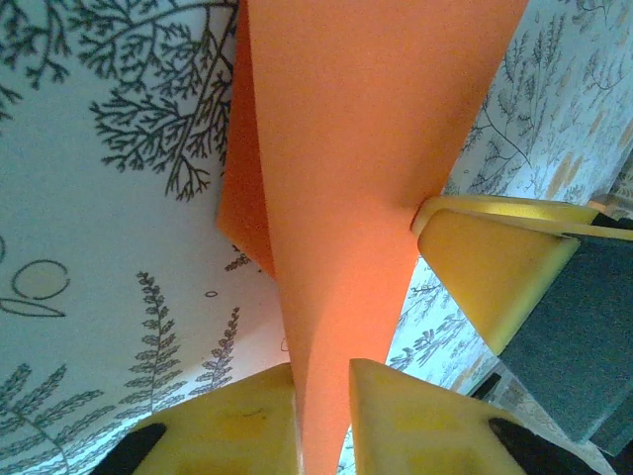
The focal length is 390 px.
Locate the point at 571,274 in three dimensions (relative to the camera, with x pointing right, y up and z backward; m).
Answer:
(0.060, -0.009, -0.091)

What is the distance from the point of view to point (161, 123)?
0.06m

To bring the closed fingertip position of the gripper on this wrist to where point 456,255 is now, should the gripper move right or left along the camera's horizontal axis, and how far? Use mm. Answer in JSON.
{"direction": "right", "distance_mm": 38}

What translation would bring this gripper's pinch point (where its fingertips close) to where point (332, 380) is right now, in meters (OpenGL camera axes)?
(0.003, -0.015, -0.038)

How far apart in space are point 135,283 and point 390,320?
111 millimetres

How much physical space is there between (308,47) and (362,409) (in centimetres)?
6.7

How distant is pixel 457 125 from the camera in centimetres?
12.8

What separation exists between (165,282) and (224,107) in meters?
0.04

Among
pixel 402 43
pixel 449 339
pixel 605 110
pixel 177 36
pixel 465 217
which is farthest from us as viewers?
pixel 605 110

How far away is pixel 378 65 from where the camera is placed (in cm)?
8.7

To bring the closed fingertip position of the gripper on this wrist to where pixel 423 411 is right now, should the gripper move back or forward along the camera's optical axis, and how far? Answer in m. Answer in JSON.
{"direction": "back", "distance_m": 0.023}

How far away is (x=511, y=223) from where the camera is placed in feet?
0.34

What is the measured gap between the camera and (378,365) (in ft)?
0.28

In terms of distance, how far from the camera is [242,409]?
0.07 metres

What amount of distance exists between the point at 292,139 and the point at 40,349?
2.31 inches

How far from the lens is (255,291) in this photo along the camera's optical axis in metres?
0.10

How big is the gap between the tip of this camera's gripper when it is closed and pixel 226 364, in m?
0.03

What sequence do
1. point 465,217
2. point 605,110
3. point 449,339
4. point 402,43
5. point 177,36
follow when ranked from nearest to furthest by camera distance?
1. point 177,36
2. point 402,43
3. point 465,217
4. point 449,339
5. point 605,110

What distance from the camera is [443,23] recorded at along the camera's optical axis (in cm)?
9.8

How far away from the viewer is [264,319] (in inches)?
4.15

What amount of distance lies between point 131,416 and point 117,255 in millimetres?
42

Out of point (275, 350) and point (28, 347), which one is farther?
point (275, 350)

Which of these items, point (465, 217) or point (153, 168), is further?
point (465, 217)

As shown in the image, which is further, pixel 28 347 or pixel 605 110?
pixel 605 110

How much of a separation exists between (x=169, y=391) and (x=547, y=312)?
0.308ft

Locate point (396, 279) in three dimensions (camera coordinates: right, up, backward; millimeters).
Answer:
(29, -16, -145)

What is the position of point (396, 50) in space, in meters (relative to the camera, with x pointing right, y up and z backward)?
(0.018, 0.044, -0.089)
